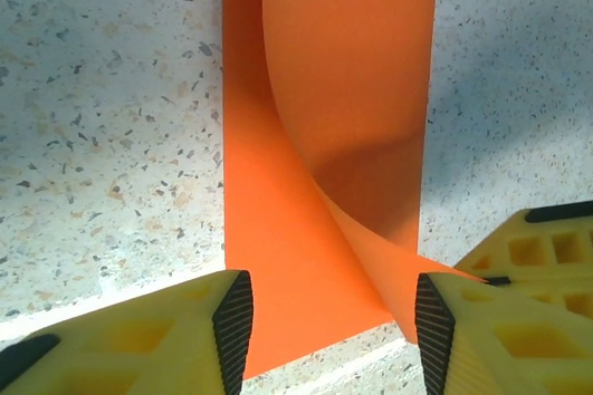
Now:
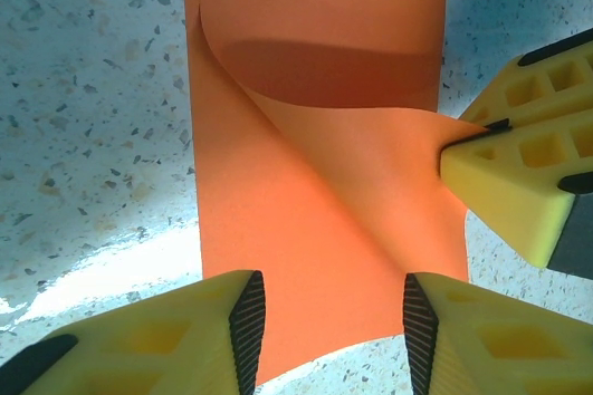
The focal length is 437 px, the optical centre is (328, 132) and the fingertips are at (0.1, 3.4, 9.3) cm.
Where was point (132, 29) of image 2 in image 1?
[183, 74]
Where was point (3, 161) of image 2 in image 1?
[85, 171]
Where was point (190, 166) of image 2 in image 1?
[220, 181]
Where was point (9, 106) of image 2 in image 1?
[93, 130]
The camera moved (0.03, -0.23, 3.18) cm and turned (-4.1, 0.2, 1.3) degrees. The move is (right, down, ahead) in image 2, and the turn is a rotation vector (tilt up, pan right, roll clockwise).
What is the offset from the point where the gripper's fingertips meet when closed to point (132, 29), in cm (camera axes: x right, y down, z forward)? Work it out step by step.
In image 1: (183, 74)
Lens distortion: small
Corrected for the turn = (183, 74) rotated by (4.1, -0.2, -1.3) degrees = (178, 45)
Shift in x = 178 - 132 = 46 px
Pixels from centre = 178 - 328 = -150 px
Depth = (focal length * move right - pixels from centre * move ahead) / shift = (437 * 0.03 - (-150) * 3.18) / 46 = (13.11 - (-477)) / 46 = 490.11 / 46 = 10.7 cm
Right of the camera = (x - centre x) * depth / focal length = (132 - 328) * 10.7 / 437 = -4.8 cm
Down from the camera = (y - centre y) * depth / focal length = (29 - 132) * 10.7 / 437 = -2.5 cm
Offset = (right, down, depth) - fingertips = (-4.8, -2.5, 10.7) - (0.1, 3.4, 9.3) = (-4.9, -5.9, 1.4) cm
Is that point where the fingertips would close? no
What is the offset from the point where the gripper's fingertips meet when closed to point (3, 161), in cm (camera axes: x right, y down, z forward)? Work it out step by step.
In image 1: (85, 171)
Lens distortion: small
Corrected for the turn = (85, 171) rotated by (4.1, -0.2, -1.3) degrees = (85, 145)
Shift in x = 85 - 3 = 82 px
Pixels from centre = 85 - 328 = -243 px
Depth = (focal length * move right - pixels from centre * move ahead) / shift = (437 * 0.03 - (-243) * 3.18) / 82 = (13.11 - (-772.74)) / 82 = 785.85 / 82 = 9.6 cm
Right of the camera = (x - centre x) * depth / focal length = (3 - 328) * 9.6 / 437 = -7.1 cm
Down from the camera = (y - centre y) * depth / focal length = (161 - 132) * 9.6 / 437 = 0.6 cm
Offset = (right, down, depth) - fingertips = (-7.1, 0.6, 9.6) - (0.1, 3.4, 9.3) = (-7.2, -2.8, 0.3) cm
Is that point where the fingertips would close? no
